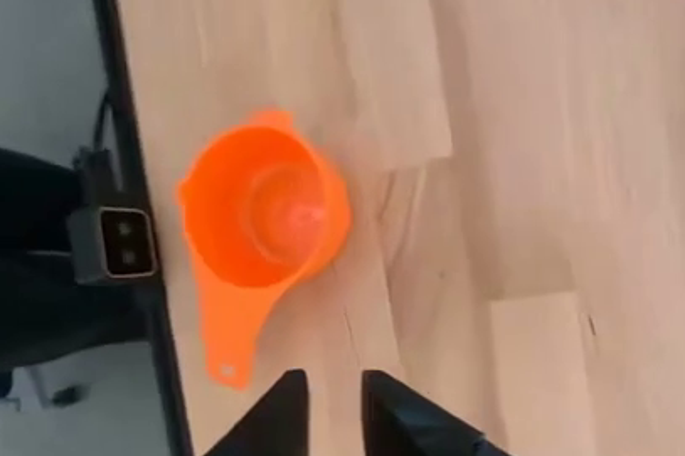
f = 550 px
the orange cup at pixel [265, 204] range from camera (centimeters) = 32.3
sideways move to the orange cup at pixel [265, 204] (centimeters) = 2.5 to the left
